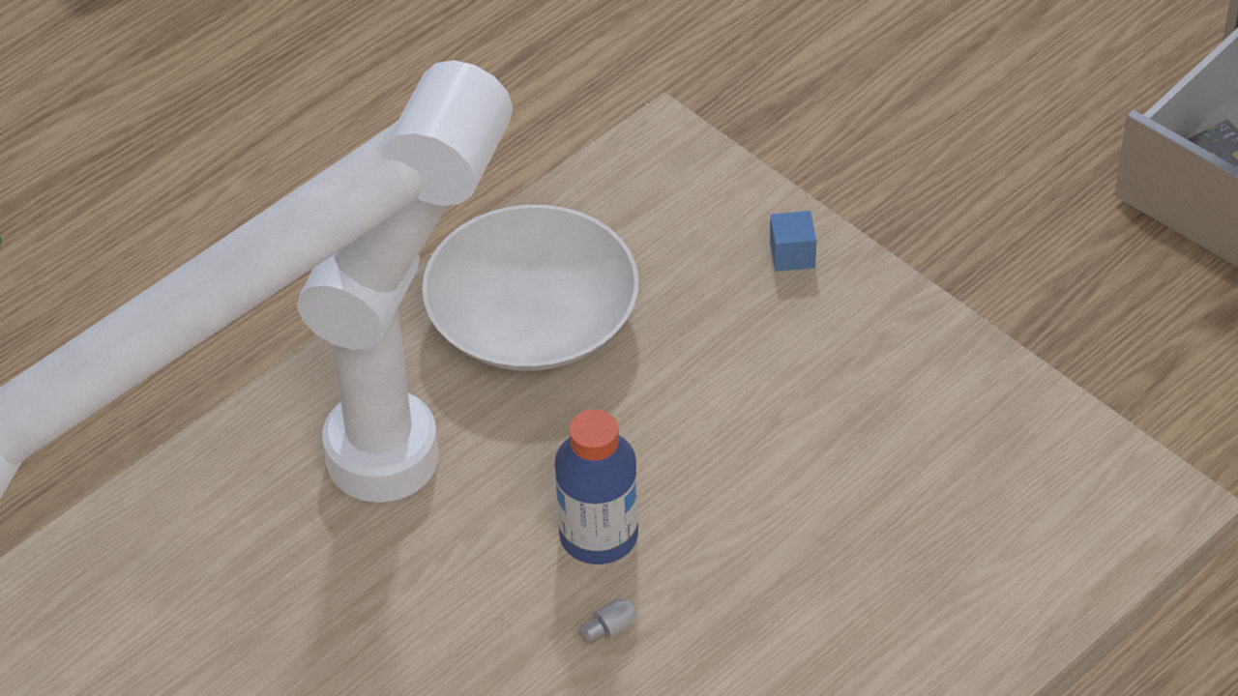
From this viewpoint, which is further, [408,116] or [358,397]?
[358,397]

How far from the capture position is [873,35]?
345.4 cm

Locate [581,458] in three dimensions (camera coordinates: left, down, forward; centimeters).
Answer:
(2.3, 6.8, 182.3)

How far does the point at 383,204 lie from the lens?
1673 mm

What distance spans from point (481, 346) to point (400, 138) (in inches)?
14.46

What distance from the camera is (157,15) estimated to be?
350.3 centimetres

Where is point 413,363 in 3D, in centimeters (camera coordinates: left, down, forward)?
(13.9, 1.1, 199.7)

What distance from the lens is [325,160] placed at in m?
3.342

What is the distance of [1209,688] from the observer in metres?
2.855

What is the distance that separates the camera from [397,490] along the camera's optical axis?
75.23 inches

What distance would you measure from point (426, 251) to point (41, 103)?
51.4 centimetres

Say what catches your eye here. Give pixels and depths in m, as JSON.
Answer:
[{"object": "plug", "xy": [608, 621], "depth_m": 1.834}, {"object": "cube", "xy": [792, 241], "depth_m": 2.024}]

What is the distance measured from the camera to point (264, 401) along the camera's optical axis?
1979mm

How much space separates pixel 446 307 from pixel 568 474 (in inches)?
8.67

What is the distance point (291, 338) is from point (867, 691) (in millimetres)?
1461

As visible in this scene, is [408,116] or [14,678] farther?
[14,678]

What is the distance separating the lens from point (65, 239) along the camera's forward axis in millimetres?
3273

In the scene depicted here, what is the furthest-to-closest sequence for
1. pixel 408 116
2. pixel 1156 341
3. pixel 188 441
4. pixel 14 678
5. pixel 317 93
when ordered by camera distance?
pixel 317 93
pixel 1156 341
pixel 188 441
pixel 14 678
pixel 408 116
